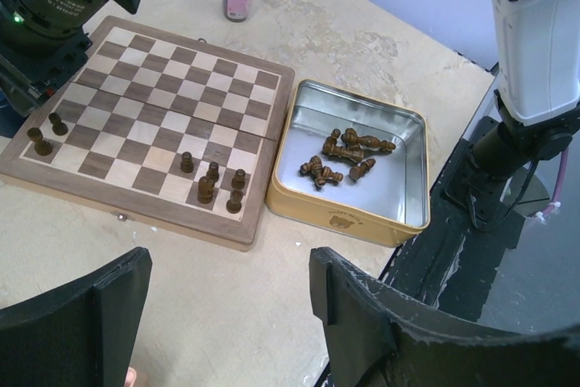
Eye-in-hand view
The dark brown pawn seen at <42, 145> — how far ahead of the fingertips along the approach axis (millimetres)? No need to be exact.

208

Tell me the distance from the viewpoint to the board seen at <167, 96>. [millimetres] No need to be exact.

447

Sideways move to line up with the board, please. [millimetres] No need to be exact.

left: 101

Which way is the dark brown pawn seen at <42, 145> from the fingertips, left or right, and how far (millimetres)? No need to be exact.

left: 218

